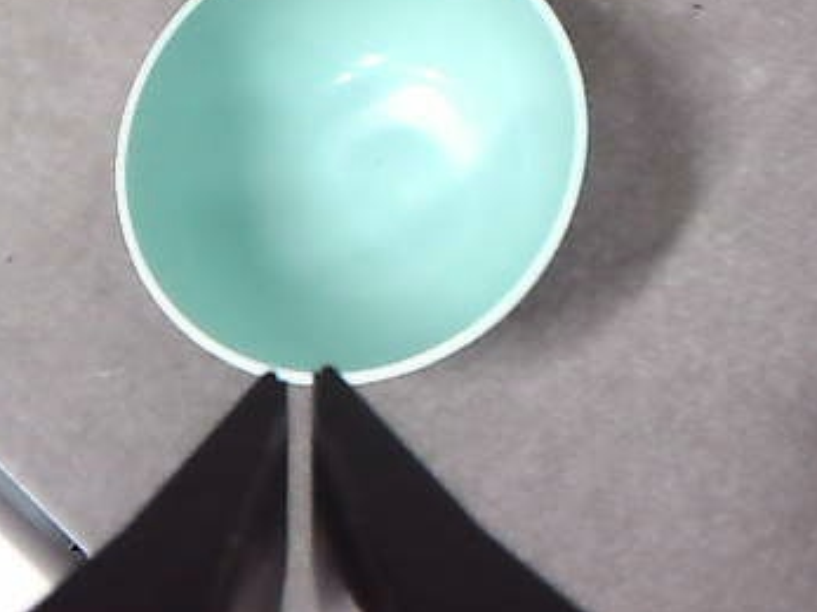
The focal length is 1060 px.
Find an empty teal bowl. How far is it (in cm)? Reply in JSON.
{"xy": [351, 142], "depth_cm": 31.5}
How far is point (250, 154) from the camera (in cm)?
31.1
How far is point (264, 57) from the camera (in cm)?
30.4
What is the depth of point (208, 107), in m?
0.30
